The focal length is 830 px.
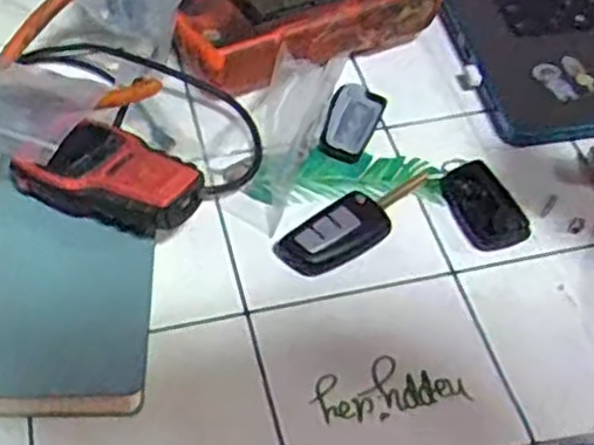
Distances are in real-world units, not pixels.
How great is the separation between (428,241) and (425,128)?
9.8 centimetres

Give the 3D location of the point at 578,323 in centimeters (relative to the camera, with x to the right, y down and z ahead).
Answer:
(15.2, 5.5, 45.9)

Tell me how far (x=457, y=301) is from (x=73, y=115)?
0.798ft

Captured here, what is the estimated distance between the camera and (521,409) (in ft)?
1.400

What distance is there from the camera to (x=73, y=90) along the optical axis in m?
0.492

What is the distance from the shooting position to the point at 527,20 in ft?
1.929

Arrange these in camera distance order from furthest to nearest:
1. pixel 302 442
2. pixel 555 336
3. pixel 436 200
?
1. pixel 436 200
2. pixel 555 336
3. pixel 302 442

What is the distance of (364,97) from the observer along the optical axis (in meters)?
0.553

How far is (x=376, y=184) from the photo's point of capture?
52.0 centimetres

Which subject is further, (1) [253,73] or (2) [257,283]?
(1) [253,73]

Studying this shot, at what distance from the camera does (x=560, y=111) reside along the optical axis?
0.548 m

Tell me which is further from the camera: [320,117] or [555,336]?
[320,117]

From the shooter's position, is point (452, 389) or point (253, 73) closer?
point (452, 389)

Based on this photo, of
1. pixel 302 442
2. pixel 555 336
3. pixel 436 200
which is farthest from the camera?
pixel 436 200

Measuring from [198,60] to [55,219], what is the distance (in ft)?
0.467

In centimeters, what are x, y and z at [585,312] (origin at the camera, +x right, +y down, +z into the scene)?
(15.7, 4.9, 46.3)

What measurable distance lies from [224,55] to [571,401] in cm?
28.4

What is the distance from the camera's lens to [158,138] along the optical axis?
528 millimetres

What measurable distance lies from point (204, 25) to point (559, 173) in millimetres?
244

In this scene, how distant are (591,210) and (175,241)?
0.807ft

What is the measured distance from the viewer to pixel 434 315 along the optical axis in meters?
0.461

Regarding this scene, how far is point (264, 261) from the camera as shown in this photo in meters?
0.477

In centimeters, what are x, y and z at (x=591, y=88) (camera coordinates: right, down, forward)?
(19.2, -8.8, 55.6)
